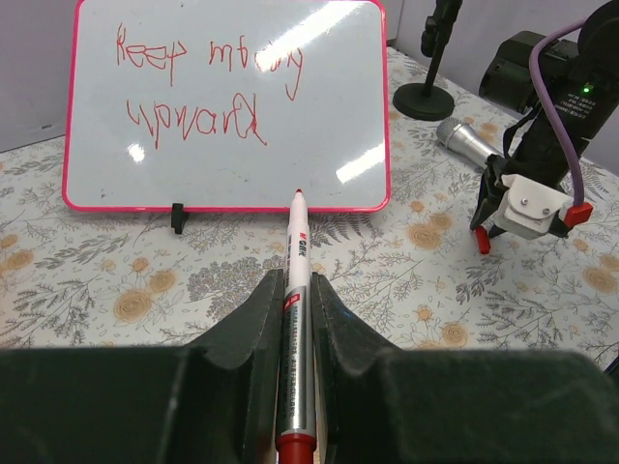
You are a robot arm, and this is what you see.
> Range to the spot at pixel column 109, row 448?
2.9cm
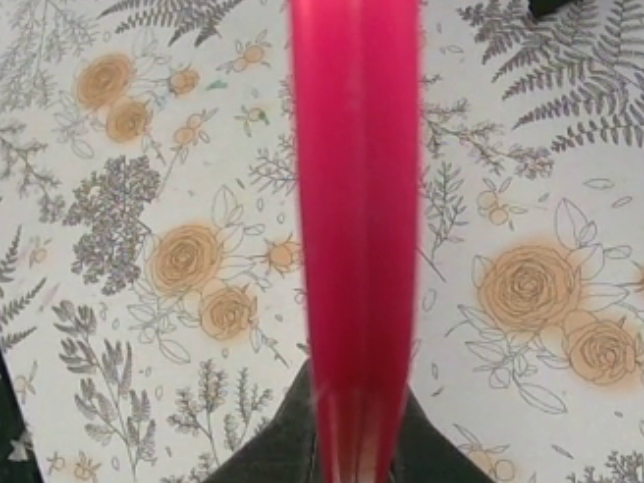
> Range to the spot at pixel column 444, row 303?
33.3cm
